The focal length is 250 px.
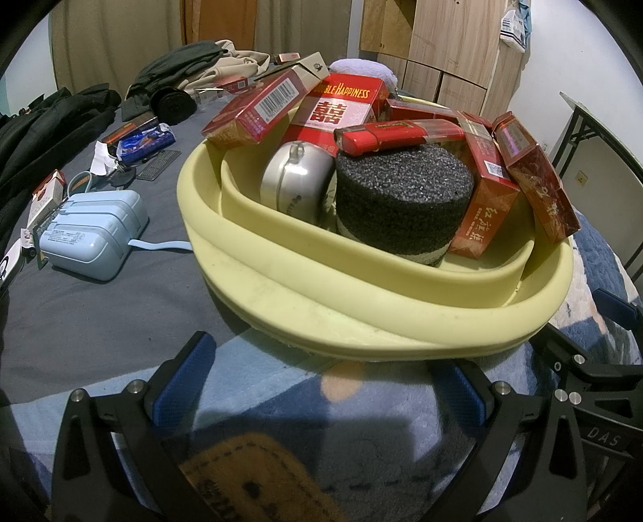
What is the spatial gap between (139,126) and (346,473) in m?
0.391

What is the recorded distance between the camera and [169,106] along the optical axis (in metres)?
0.253

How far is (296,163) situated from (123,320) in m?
0.127

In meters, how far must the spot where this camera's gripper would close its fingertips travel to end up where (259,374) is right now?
0.046

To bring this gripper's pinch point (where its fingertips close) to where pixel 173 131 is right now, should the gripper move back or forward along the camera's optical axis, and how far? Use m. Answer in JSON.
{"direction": "forward", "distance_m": 0.122}

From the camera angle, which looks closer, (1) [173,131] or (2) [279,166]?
(2) [279,166]

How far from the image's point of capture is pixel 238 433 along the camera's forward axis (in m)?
0.077

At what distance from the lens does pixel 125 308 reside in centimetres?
11.0

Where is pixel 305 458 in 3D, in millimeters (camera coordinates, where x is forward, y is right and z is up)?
(71, -4, -74)

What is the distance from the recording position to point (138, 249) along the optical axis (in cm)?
13.5

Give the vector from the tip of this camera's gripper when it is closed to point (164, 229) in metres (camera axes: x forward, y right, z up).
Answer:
(0.015, -0.105, 0.057)

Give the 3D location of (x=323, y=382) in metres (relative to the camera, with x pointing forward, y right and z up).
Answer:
(0.092, 0.002, -0.049)

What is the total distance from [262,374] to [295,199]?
0.248 feet

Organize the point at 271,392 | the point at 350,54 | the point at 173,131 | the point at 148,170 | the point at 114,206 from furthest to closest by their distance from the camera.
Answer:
the point at 350,54
the point at 173,131
the point at 148,170
the point at 114,206
the point at 271,392

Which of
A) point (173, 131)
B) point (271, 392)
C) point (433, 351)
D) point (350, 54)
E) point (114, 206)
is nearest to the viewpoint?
point (433, 351)

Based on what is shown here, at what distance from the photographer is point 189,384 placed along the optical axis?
0.254 feet

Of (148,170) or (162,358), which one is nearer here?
(162,358)

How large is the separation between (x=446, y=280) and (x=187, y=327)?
0.377ft

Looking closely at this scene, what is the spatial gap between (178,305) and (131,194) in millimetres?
94

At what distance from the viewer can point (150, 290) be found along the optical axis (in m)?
0.117

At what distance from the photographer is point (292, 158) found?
10.4 centimetres

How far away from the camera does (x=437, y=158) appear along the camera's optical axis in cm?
9.7

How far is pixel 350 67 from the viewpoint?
0.148m

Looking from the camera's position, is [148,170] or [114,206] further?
[148,170]

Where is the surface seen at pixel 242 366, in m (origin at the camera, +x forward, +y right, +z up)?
(0.095, -0.031, -0.044)

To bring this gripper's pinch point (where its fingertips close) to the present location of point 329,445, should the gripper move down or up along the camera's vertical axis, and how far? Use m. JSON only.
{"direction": "down", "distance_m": 0.035}

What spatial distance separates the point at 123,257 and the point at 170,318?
6.6 cm
